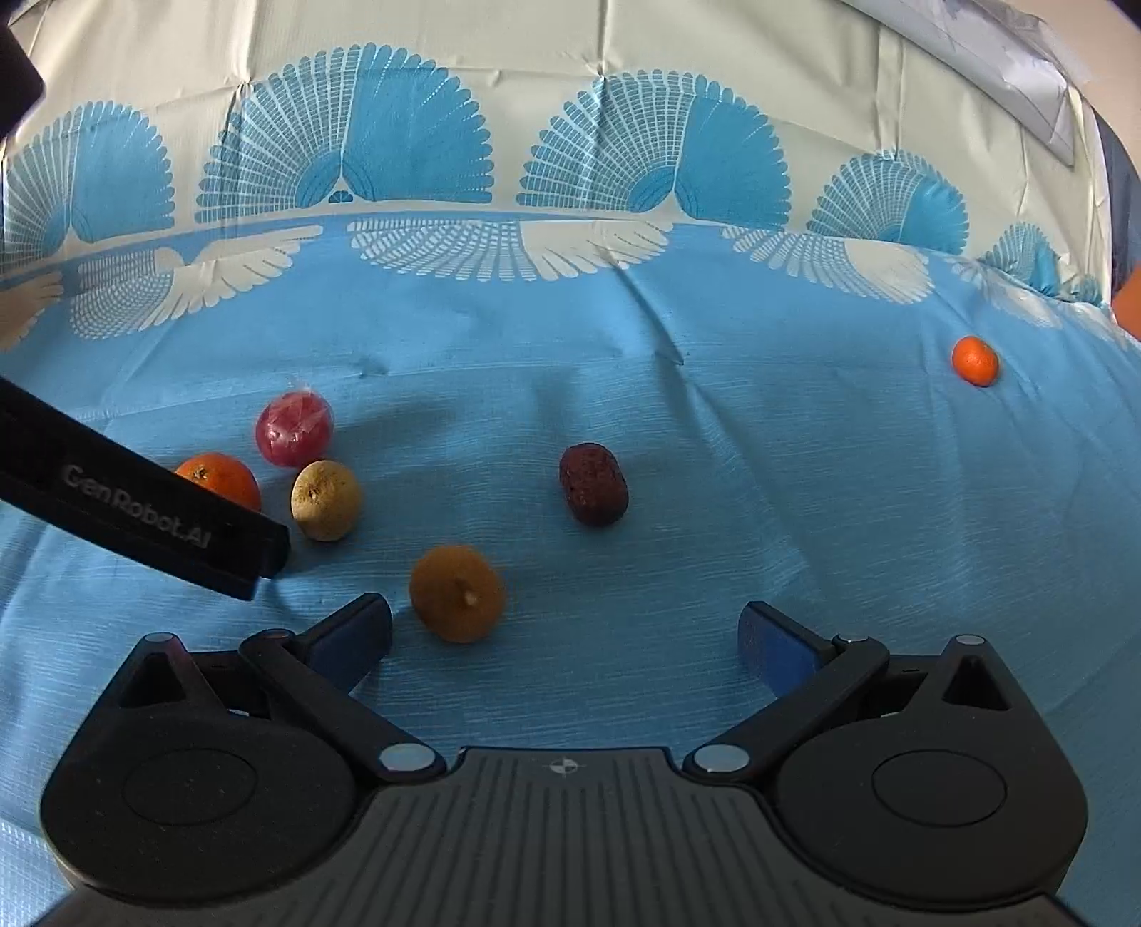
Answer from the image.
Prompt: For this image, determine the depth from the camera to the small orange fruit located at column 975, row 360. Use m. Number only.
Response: 0.280

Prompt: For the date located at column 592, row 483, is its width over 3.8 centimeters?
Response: No

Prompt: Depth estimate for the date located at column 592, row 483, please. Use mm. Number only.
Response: 177

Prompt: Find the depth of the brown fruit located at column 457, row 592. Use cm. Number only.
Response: 13.8

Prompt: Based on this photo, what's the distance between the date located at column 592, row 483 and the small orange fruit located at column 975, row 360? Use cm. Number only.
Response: 30.2

